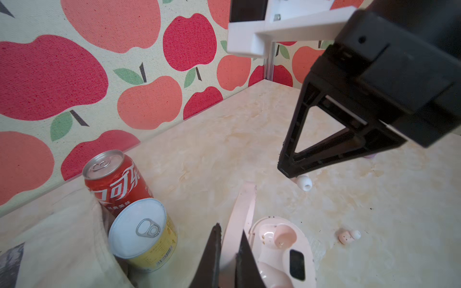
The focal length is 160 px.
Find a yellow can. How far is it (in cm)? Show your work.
Position in the image: (143, 236)
Opposite edges: (117, 216), (173, 250)
Span in pixels = sqrt((173 - 117)^2 + (250 - 216)^2) = 66 px
True span: about 9.3 cm
Distance from the camera = focal length * true span / span in pixels = 160 * 9.3 / 66 = 22.5 cm
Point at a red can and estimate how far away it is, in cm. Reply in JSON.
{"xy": [114, 180], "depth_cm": 22.3}
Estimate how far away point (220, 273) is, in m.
0.069
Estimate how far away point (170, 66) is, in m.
0.469
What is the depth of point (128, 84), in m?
0.415
